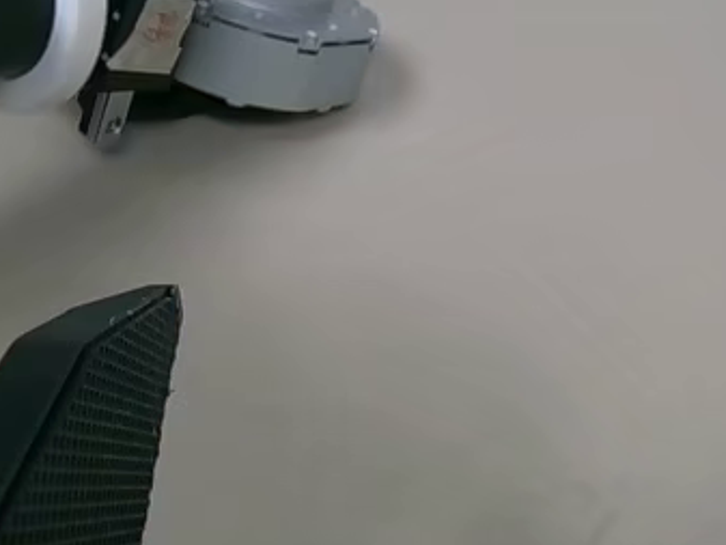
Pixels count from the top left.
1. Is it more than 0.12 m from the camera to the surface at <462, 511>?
Yep.
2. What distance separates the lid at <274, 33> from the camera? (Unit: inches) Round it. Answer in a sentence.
The depth of the lid at <274, 33> is 10 in.
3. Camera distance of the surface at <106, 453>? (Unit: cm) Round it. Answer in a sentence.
The surface at <106, 453> lies at roughly 8 cm from the camera.
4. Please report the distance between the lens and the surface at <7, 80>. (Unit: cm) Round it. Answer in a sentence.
From the lens, the surface at <7, 80> is about 22 cm away.
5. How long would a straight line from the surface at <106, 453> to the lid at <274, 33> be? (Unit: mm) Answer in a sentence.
The surface at <106, 453> and the lid at <274, 33> sit about 197 mm from each other.
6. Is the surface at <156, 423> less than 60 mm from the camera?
Nope.
